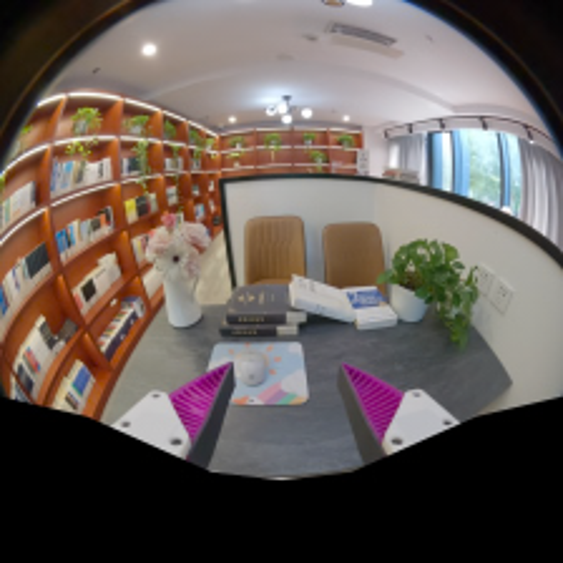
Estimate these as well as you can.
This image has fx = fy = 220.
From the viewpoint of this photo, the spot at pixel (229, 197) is 1.5m away.
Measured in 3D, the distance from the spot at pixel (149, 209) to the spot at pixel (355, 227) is 2.1m.
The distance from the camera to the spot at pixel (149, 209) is 2.0m.
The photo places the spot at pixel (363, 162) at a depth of 1.4m.
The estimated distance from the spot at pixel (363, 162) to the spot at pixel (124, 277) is 2.2m.
